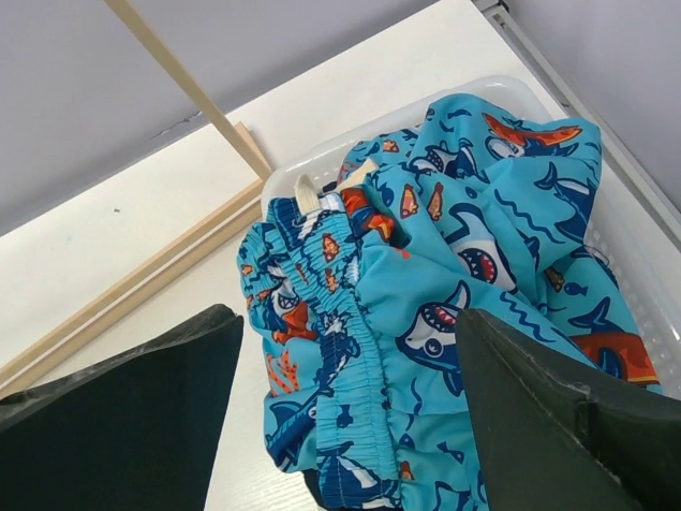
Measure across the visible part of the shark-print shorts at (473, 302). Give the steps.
True size ≈ 22.5 cm
Opposite edges: (264, 353), (609, 270)
Apparent size = sqrt((609 - 264)^2 + (353 - 270)^2) = 355 px
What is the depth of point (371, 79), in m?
0.62
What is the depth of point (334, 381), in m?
0.24
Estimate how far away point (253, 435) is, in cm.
46.2
